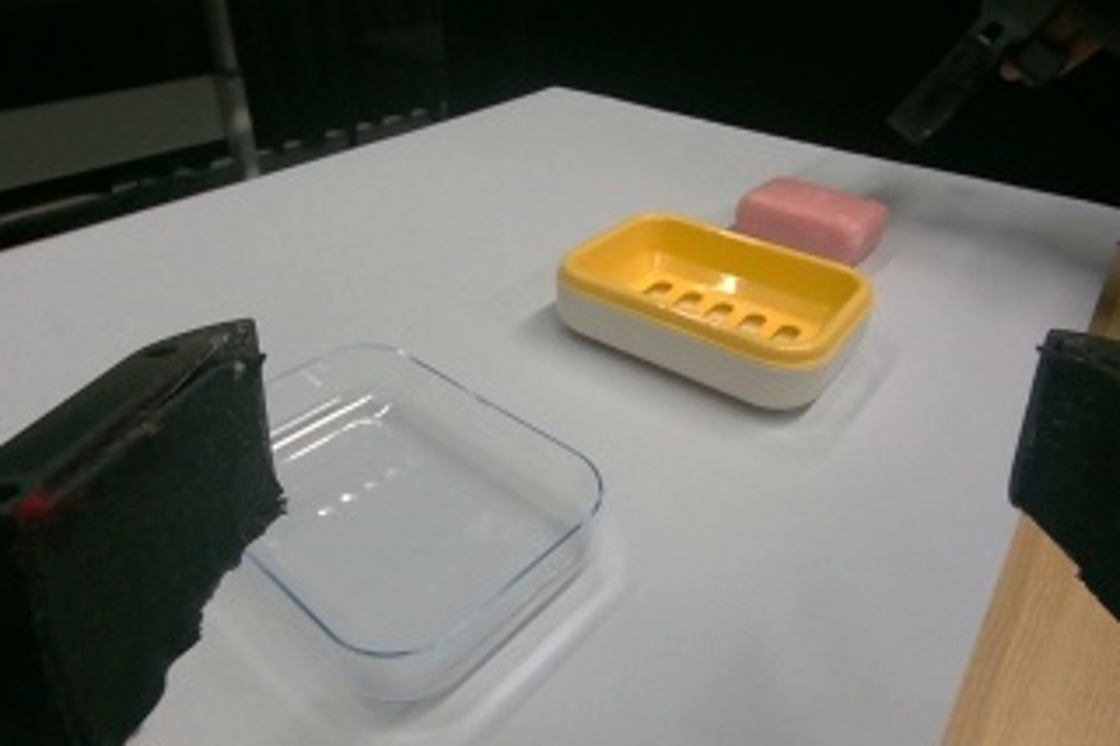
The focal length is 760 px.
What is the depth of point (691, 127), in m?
0.67
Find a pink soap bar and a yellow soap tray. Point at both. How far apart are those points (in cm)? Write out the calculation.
Pink soap bar: at (803, 215), depth ≈ 41.7 cm
Yellow soap tray: at (701, 320), depth ≈ 31.3 cm
Gap across the image ≈ 9.4 cm
Depth gap = 41.7 - 31.3 = 10.4 cm
Total distance = sqrt(gap across the image^2 + depth gap^2) = sqrt(9.4^2 + 10.4^2) = 14.0 cm
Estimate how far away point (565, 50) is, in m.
1.19
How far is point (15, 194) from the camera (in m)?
1.92
